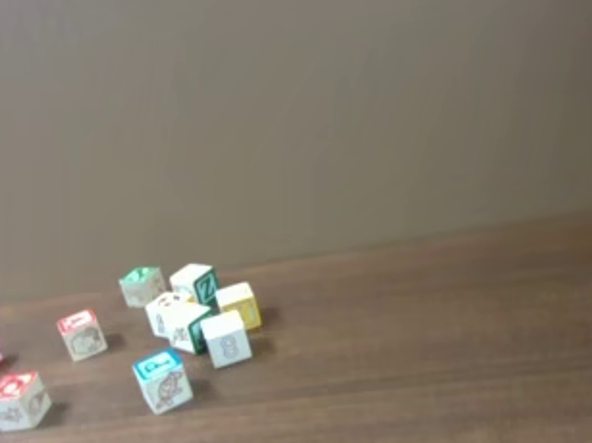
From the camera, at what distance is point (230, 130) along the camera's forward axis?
2.010ft

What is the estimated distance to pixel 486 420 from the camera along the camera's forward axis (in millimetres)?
348

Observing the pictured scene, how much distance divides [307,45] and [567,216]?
0.941 feet

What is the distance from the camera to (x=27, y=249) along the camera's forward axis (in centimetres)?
67.4

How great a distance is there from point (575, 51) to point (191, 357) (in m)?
0.426

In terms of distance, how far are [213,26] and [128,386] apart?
32.1 cm

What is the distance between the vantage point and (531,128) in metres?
0.588

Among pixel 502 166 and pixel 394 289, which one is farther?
pixel 502 166

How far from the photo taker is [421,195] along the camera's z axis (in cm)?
62.3

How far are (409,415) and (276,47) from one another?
0.356 m

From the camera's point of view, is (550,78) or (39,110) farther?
(39,110)

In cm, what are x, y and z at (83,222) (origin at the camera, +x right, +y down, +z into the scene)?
(-21.9, 0.2, 66.0)

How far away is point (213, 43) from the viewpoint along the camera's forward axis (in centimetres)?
58.1

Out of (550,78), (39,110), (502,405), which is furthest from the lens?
(39,110)

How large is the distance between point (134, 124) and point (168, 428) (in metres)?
0.319

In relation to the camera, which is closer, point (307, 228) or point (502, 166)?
point (502, 166)

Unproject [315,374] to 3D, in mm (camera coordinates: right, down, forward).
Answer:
(14, 106, 425)

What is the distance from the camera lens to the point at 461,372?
0.394m

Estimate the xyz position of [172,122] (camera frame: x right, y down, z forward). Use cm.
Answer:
(-11.7, -9.4, 61.3)

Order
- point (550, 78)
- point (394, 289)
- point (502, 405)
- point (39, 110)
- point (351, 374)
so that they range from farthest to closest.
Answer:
point (39, 110) → point (550, 78) → point (394, 289) → point (351, 374) → point (502, 405)

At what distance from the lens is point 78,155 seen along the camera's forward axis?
0.632m

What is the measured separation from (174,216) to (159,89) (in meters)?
0.129

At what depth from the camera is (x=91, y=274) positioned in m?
0.682
